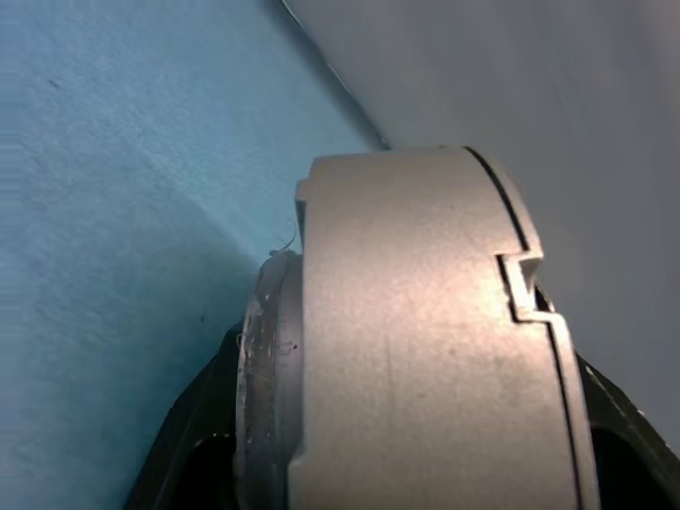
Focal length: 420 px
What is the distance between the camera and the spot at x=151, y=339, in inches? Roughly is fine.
4 in

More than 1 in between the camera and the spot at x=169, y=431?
yes

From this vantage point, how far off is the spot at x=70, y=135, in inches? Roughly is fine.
5 in

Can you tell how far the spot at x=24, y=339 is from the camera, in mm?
82 mm

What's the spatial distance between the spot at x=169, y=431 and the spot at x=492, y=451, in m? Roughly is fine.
0.05 m

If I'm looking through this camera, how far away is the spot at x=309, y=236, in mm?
66 mm

